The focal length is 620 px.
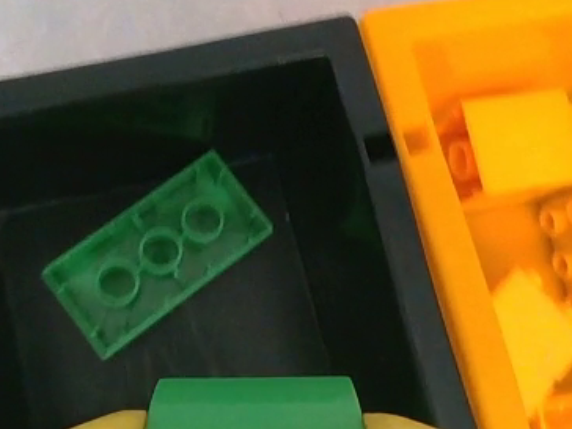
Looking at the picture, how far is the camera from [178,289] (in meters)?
0.19

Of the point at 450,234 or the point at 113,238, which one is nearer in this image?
the point at 450,234

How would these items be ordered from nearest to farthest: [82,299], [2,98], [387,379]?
[2,98], [387,379], [82,299]

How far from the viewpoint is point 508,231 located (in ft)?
0.75

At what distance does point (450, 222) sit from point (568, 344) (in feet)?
0.26

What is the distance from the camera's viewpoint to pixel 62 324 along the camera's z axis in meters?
0.20

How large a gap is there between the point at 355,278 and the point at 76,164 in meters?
0.09

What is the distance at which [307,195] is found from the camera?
191 mm

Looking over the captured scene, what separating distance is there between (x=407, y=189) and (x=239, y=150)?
2.93 inches

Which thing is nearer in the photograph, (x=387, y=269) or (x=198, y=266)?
(x=387, y=269)

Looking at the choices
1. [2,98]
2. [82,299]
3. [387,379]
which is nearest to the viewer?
[2,98]

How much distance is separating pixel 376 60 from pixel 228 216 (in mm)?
71

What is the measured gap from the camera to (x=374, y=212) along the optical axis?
0.469 feet

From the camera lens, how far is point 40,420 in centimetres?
18.9

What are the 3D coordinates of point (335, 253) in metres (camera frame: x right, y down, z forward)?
(0.014, 0.011, 0.176)

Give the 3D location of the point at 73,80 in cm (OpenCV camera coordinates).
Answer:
(-4.8, -3.0, 13.7)

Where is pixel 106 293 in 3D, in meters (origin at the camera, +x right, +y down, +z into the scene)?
(-0.054, 0.023, 0.181)

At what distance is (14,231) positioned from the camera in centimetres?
19.9

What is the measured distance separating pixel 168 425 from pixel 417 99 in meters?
0.10

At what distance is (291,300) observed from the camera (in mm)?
211

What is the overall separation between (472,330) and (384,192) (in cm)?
3.7

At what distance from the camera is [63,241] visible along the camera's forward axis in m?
0.20

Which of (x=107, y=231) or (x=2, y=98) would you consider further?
(x=107, y=231)
